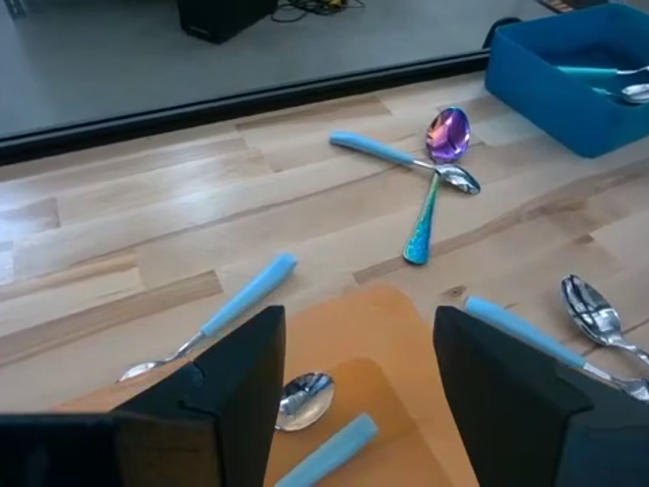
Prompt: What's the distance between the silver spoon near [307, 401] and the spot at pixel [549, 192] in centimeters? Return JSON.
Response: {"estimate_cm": 31.8}

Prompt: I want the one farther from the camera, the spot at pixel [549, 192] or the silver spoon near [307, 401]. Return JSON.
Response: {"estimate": "spot at pixel [549, 192]"}

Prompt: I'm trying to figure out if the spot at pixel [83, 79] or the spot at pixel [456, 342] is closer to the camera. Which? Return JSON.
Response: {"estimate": "spot at pixel [456, 342]"}

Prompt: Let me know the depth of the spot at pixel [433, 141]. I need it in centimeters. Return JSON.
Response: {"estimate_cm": 44.5}

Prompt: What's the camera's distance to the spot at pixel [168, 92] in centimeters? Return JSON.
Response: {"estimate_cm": 203.0}

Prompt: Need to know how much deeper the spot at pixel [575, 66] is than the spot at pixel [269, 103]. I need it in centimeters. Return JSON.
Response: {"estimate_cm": 12.3}

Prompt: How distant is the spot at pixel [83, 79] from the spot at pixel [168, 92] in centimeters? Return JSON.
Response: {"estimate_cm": 43.0}

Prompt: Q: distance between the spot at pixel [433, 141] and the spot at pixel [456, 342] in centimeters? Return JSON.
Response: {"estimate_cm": 38.3}

